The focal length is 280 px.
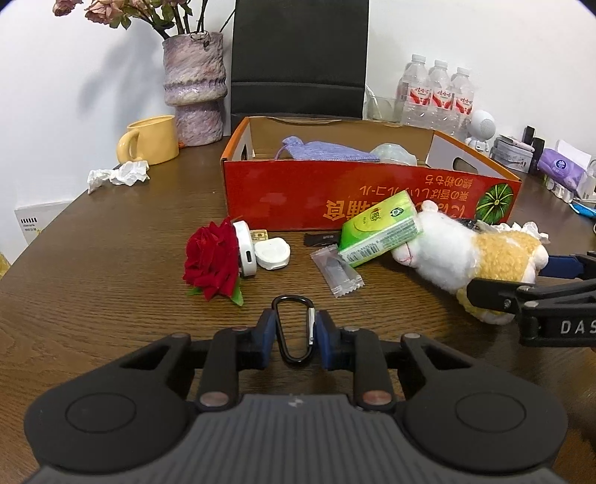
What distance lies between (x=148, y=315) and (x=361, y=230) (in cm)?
17.3

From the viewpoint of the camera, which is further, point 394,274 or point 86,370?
point 394,274

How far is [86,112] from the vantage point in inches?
21.03

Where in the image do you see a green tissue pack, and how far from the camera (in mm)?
(380, 227), 201 mm

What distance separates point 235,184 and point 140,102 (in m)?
0.560

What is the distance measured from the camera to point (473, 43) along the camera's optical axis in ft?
1.471

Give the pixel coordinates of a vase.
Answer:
(196, 93)

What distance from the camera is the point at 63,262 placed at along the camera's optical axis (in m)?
0.215

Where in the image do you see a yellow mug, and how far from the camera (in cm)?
[153, 140], 40.9 cm

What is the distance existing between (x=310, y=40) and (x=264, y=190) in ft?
1.248

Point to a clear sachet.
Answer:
[337,272]

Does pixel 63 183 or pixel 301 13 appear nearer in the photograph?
pixel 301 13

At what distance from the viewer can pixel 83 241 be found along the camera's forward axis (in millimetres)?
245

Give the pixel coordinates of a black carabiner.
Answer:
[311, 324]

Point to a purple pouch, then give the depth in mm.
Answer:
(328, 151), 302 mm

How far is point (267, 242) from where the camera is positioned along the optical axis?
8.77 inches

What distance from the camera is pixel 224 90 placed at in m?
0.487

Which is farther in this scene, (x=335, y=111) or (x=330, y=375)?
(x=335, y=111)

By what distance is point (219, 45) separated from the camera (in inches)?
16.72

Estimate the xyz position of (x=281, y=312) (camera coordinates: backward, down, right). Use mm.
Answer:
(-183, 42, -9)

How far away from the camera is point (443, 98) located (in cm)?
50.6

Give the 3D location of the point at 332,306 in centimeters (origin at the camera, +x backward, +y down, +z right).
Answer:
(-18.8, 3.9, 2.5)

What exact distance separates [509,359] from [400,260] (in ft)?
0.382
